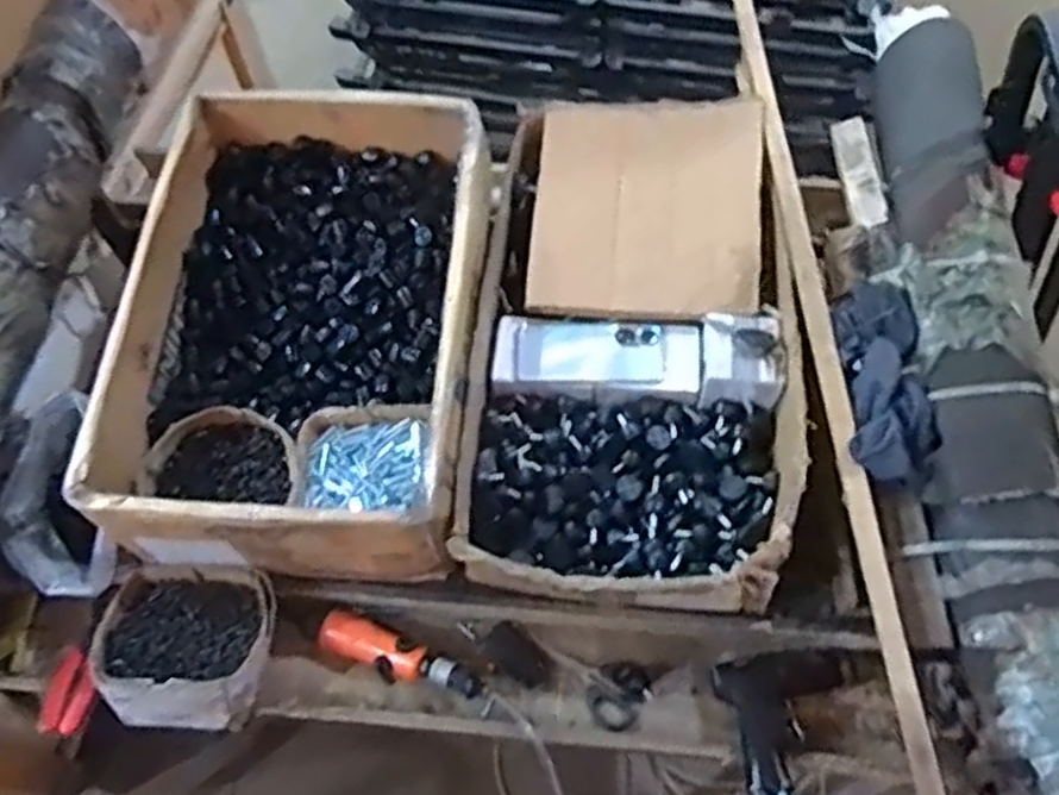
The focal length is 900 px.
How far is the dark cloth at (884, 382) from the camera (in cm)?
85.2
